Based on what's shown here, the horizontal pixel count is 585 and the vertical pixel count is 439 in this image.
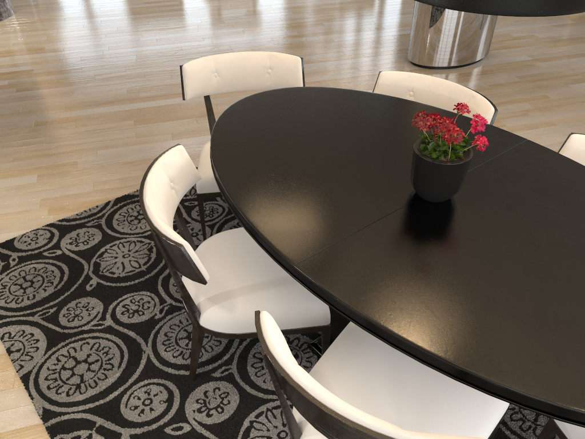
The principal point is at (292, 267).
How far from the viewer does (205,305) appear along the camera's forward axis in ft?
6.06

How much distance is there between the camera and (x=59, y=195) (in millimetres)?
3085

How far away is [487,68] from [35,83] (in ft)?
13.1

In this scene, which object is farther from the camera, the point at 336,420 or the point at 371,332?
the point at 371,332

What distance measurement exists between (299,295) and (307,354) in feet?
1.41

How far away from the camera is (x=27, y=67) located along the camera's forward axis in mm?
4619

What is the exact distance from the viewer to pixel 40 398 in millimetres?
1994

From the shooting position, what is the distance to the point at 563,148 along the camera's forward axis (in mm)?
2006

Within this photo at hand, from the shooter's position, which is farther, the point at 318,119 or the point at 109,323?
the point at 109,323

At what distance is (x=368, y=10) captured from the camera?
232 inches

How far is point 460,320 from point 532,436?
88 centimetres

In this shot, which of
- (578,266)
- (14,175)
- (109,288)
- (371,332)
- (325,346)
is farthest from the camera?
(14,175)

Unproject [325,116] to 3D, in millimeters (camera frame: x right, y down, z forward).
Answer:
(143, -646, 2159)

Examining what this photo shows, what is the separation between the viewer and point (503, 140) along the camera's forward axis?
2.00 meters

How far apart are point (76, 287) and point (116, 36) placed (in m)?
3.82

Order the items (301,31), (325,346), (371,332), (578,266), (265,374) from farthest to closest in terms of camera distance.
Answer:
1. (301,31)
2. (265,374)
3. (325,346)
4. (578,266)
5. (371,332)

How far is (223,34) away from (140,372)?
4299 millimetres

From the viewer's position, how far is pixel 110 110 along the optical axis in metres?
3.96

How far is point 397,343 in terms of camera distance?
1277 millimetres

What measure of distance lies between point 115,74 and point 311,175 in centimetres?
344

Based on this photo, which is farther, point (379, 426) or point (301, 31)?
point (301, 31)

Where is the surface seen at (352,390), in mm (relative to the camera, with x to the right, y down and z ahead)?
(183, 372, 1530)

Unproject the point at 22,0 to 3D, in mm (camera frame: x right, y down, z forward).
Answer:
(-3341, -3310, 6242)
